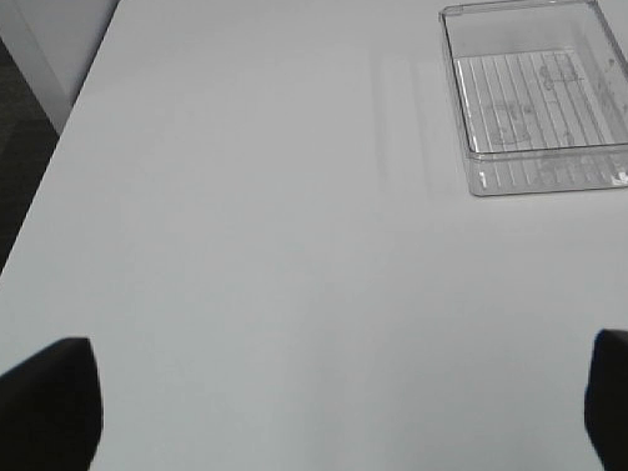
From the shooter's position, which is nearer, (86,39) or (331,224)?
(331,224)

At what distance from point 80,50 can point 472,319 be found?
46.5 cm

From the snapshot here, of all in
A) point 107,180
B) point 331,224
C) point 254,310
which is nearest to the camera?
point 254,310

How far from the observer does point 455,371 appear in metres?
0.377

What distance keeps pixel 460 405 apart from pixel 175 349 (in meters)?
0.183

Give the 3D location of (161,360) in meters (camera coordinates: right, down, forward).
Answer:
(-0.097, 0.080, 0.405)

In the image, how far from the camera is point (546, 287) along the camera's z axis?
1.334ft

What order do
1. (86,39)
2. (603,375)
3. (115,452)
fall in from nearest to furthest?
(603,375)
(115,452)
(86,39)

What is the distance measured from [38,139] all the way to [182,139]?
132.7 centimetres

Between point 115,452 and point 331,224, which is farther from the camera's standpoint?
point 331,224

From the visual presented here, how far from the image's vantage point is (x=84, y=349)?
0.117 meters

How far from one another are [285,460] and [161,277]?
0.161 meters

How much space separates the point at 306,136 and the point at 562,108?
0.218 meters

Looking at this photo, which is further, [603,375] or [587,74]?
[587,74]

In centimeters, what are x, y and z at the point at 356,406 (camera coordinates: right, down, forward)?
(2.5, 10.2, 37.1)

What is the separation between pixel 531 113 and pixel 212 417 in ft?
1.149

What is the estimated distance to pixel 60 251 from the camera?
472 mm

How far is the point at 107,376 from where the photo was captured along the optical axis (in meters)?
0.403

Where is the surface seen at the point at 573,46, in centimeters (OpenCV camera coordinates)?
(23.6, -17.1, 54.9)

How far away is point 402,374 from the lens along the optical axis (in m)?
0.380

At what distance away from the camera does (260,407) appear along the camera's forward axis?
1.240 ft

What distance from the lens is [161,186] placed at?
1.650 ft

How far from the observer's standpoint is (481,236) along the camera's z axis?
43.8 cm
